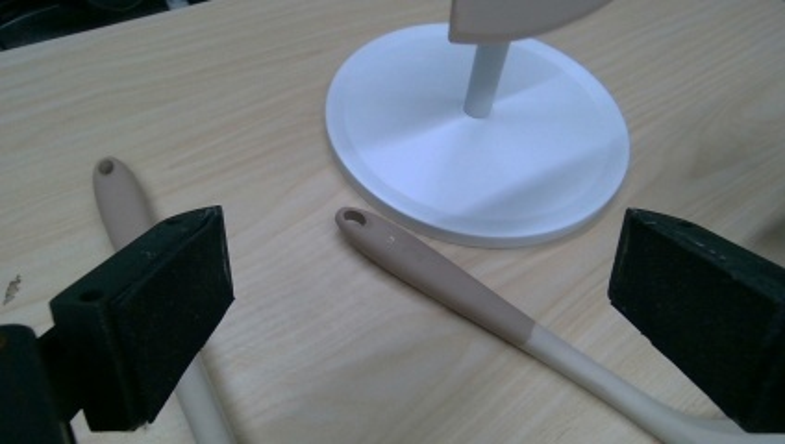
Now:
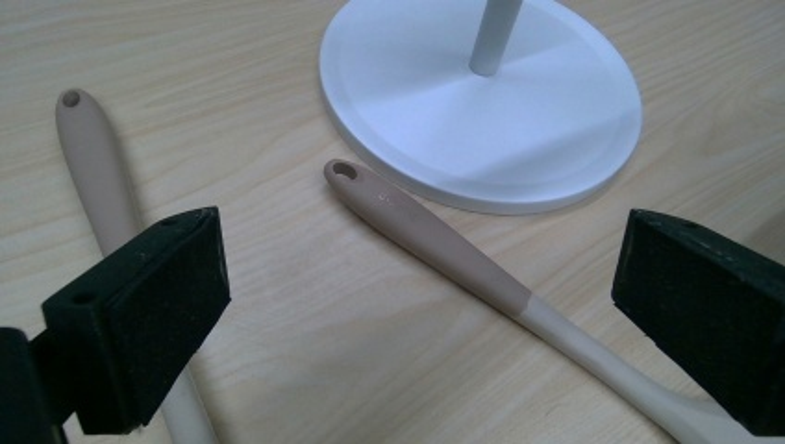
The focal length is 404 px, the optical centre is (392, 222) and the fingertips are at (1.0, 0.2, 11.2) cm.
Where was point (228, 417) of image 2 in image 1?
out of view
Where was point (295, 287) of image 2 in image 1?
[315, 329]
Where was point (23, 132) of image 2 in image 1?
[64, 198]
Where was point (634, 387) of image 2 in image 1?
[639, 408]
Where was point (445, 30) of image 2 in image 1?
[439, 77]
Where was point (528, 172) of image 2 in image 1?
[524, 206]
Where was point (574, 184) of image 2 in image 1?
[570, 214]
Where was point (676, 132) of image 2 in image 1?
[664, 157]
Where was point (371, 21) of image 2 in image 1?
[371, 72]
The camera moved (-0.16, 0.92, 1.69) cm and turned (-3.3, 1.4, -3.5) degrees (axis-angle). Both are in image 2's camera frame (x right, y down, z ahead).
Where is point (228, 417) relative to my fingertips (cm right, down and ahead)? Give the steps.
Same point in image 1: out of view, so can't triangulate
Estimated depth: about 15.9 cm
Right of the camera = (x - centre x) * depth / focal length = (228 - 392) * 15.9 / 404 = -6.5 cm
Down from the camera = (y - centre y) * depth / focal length = (417 - 222) * 15.9 / 404 = 7.7 cm
Offset = (right, down, depth) - fingertips = (-6.5, 7.7, 15.9) - (1.0, 0.2, 11.2) = (-7.5, 7.5, 4.7) cm
Between the fingers? no
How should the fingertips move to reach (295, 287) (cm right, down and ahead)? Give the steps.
Same point in image 1: (315, 329)
Lens distortion: small
With the camera's turn undone = (315, 329) rotated by (3.3, -1.4, 3.5) degrees = (300, 300)
Parallax in y = 300 - 287 = 13 px
Pixels from centre = 300 - 222 = 78 px
Depth = (focal length * move down - pixels from centre * move ahead) / parallax = (404 * 0.92 - 78 * 1.69) / 13 = (371.68 - 131.82) / 13 = 239.86 / 13 = 18.5 cm
Right of the camera = (x - centre x) * depth / focal length = (295 - 392) * 18.5 / 404 = -4.4 cm
Down from the camera = (y - centre y) * depth / focal length = (287 - 222) * 18.5 / 404 = 3.0 cm
Offset = (right, down, depth) - fingertips = (-4.4, 3.0, 18.5) - (1.0, 0.2, 11.2) = (-5.4, 2.8, 7.3) cm
Between the fingers? no
